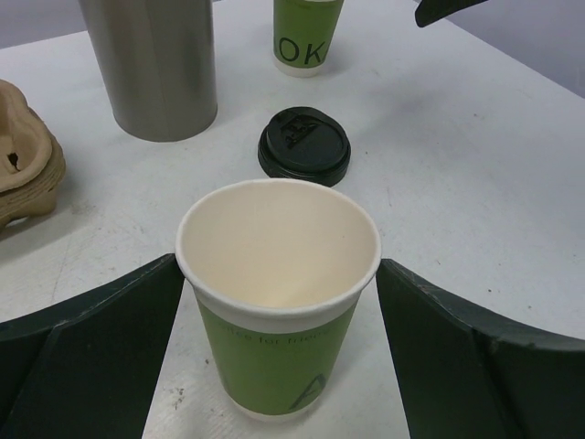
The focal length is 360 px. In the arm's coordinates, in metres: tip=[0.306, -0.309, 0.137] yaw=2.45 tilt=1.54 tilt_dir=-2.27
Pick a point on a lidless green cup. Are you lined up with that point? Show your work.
Lidless green cup: pixel (279, 253)
Where the gripper would land if lowered vertically: (270, 304)
Gap right in the image ≈ 0.002 m
Gap up in the image ≈ 0.018 m
Image right, in the arm's axes = (cos(yaw), sin(yaw)) = (cos(2.45), sin(2.45)) = (-0.770, 0.638)
Image up, in the arm's axes = (-sin(yaw), cos(yaw)) = (-0.638, -0.770)
Move = gap right × image right + gap up × image up = 0.002 × (-0.770, 0.638) + 0.018 × (-0.638, -0.770) = (-0.013, -0.013) m
New position = tip + move = (0.306, -0.309) + (-0.013, -0.013) = (0.293, -0.322) m
Length of the move = √((-0.013)² + (-0.013)²) = 0.018 m
Lined up (within 0.02 m)? 0.018 < 0.02, so yes
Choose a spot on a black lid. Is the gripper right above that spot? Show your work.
Black lid: pixel (303, 145)
Where the gripper would land if lowered vertically: (270, 304)
Gap right in the image ≈ 0.027 m
Gap up in the image ≈ 0.185 m
Image right, in the arm's axes = (cos(yaw), sin(yaw)) = (cos(2.45), sin(2.45)) = (-0.770, 0.638)
Image up, in the arm's axes = (-sin(yaw), cos(yaw)) = (-0.638, -0.770)
Move = gap right × image right + gap up × image up = 0.027 × (-0.770, 0.638) + 0.185 × (-0.638, -0.770) = (-0.139, -0.125) m
New position = tip + move = (0.306, -0.309) + (-0.139, -0.125) = (0.167, -0.434) m
Length of the move = √((-0.139)² + (-0.125)²) = 0.187 m
Lined up (within 0.02 m)? 0.187 ≥ 0.02, so no
